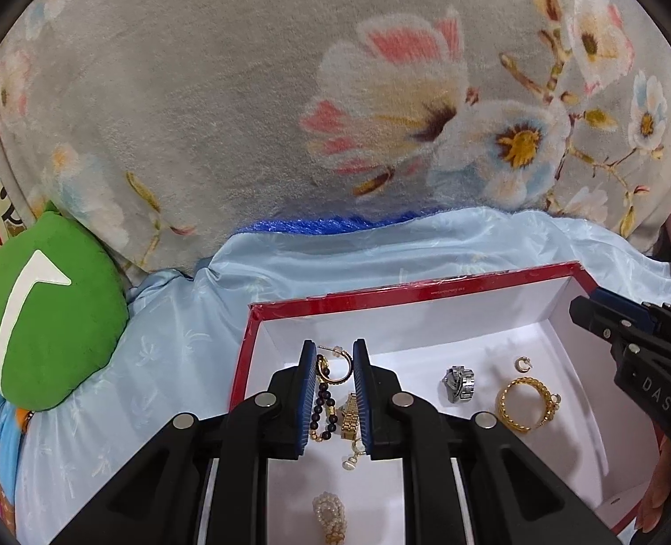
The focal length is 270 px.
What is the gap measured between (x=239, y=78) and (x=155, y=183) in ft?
0.541

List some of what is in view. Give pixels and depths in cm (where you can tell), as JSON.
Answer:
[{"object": "gold hoop earring", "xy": [339, 369]}, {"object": "silver ring", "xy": [458, 383]}, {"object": "grey floral blanket", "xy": [333, 122], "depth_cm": 24.7}, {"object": "gold charm", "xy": [325, 410], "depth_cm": 22.4}, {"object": "green round cushion", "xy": [45, 313]}, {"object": "small gold earring", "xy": [523, 364], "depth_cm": 22.1}]

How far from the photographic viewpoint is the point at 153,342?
28.3 centimetres

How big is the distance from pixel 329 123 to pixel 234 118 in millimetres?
97

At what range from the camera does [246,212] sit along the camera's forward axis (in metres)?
0.333

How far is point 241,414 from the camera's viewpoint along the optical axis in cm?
6.9

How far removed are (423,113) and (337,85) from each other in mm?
92

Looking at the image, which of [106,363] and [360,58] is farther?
[106,363]

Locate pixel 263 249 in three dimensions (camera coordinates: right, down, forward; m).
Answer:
(-0.087, -0.028, 0.322)

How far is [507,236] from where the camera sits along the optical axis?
0.294 m

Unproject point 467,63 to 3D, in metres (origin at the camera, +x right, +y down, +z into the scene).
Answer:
(0.131, -0.207, 0.186)

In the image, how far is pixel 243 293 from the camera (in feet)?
1.059

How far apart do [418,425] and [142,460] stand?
0.077m

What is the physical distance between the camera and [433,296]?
0.214m

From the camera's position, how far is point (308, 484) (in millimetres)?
171

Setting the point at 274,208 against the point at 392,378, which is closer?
the point at 392,378

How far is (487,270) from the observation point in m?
0.276

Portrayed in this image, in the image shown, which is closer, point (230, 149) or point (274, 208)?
point (230, 149)
